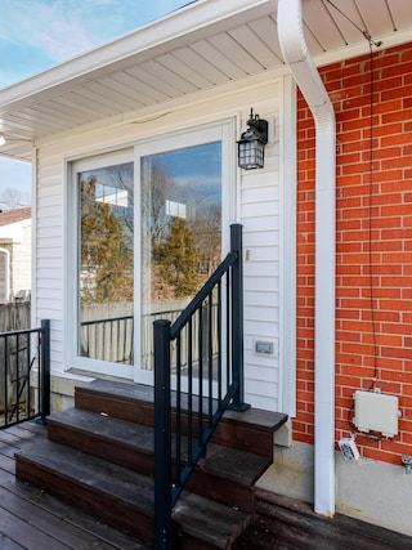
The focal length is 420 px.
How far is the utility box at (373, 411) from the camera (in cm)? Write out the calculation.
Edge pixels: (376, 389), (376, 433)
Actual span ≈ 23.0 cm
Span in the image = 433 - 389 = 44 px
Distance from the camera = focal length · actual span / span in the image = 420 · 23.0 / 44 = 219.5 cm
